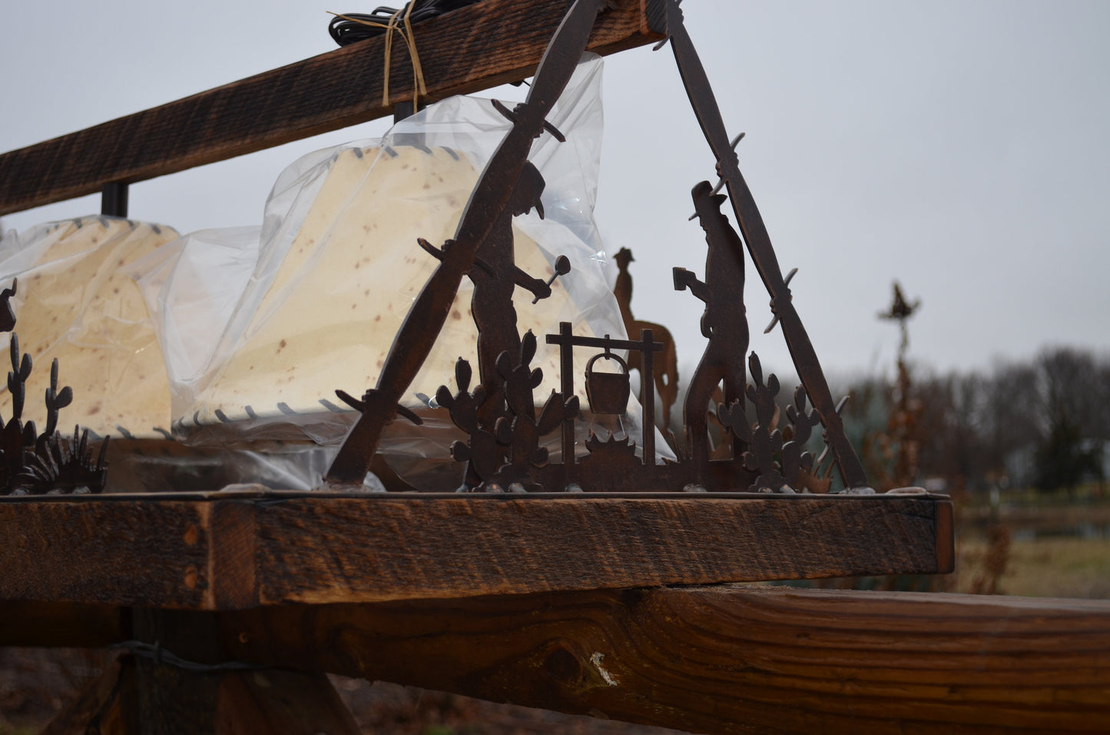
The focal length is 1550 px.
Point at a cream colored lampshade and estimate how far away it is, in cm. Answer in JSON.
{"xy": [361, 302], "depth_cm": 98.7}
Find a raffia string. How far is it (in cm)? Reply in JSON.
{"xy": [389, 50], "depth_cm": 112.0}
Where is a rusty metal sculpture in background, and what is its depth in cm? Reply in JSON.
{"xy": [716, 319], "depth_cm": 97.4}
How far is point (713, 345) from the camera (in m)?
0.972
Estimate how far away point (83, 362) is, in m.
1.240
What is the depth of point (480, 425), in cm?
84.0
